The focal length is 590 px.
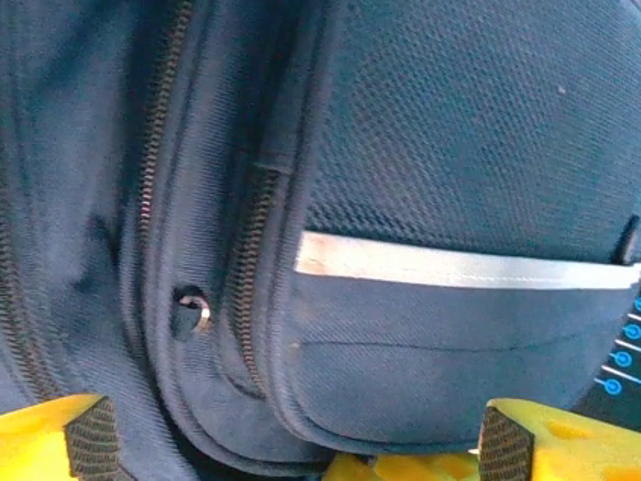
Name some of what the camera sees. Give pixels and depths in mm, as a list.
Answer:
- zips (153,137): 132 mm

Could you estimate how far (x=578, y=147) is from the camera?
0.666 feet

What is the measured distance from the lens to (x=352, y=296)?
15.4 cm

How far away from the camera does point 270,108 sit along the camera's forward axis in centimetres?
13.4

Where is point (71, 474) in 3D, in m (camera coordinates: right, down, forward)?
(-0.033, 0.031, 0.078)

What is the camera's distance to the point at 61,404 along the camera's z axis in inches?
3.33

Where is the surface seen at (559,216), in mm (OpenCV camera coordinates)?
(82, -9, 206)

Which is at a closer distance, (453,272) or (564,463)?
(564,463)

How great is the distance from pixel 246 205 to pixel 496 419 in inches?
2.95

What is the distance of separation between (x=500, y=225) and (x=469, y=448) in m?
0.077

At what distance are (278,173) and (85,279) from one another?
5.4cm

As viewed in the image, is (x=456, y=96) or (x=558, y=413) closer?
(x=558, y=413)

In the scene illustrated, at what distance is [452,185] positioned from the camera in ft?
0.535

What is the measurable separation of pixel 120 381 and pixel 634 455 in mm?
117

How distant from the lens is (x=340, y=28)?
13.0 centimetres

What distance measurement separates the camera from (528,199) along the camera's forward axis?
0.190 meters

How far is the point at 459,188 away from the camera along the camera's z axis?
166 mm
